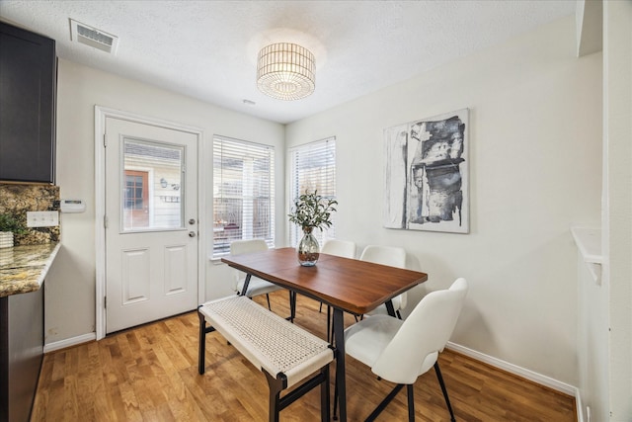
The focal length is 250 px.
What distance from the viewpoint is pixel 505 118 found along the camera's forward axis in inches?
75.0

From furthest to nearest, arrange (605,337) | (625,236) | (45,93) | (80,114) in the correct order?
(80,114) > (45,93) > (605,337) > (625,236)

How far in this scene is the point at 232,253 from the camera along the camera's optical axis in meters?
2.58

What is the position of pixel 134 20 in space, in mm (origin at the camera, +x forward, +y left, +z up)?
(1731, 1244, 1308)

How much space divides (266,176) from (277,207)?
48 centimetres

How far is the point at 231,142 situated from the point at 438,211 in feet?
8.56

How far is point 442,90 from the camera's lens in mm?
2223

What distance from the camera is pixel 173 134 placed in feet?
9.15

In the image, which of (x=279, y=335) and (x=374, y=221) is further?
(x=374, y=221)

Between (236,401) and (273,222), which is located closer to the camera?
(236,401)

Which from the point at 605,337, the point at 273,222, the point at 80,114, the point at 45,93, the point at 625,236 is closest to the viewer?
the point at 625,236

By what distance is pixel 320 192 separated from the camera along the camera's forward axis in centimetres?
341

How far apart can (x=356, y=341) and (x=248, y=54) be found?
2288mm

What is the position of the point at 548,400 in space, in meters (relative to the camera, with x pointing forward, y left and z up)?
(1.61, -1.48, -1.21)

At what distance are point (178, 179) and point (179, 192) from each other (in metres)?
0.15

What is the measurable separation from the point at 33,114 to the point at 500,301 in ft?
12.1

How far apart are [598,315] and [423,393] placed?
3.80ft

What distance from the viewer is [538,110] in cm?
177

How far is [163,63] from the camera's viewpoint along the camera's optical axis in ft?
7.36

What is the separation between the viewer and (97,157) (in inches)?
91.6

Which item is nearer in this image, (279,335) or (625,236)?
(625,236)

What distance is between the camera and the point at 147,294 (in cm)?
263

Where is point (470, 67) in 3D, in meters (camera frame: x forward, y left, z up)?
(2.08, -1.27, 1.18)
